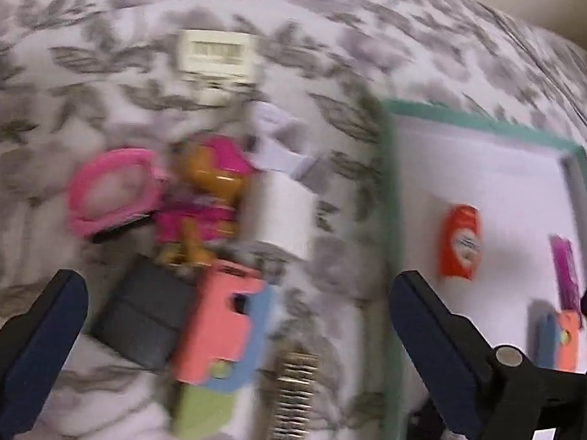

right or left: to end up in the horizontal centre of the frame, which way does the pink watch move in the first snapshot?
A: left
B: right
B
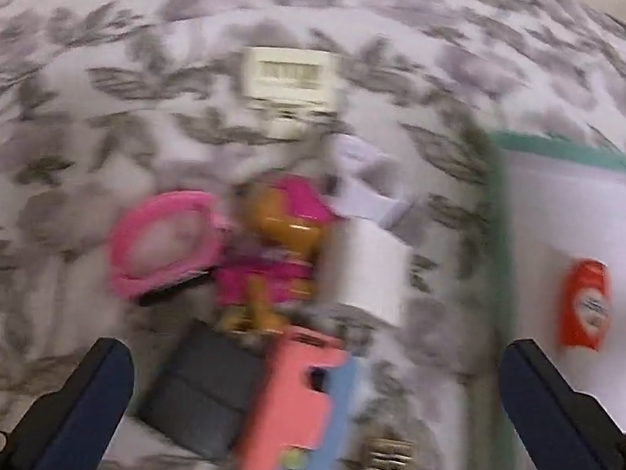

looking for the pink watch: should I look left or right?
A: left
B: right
A
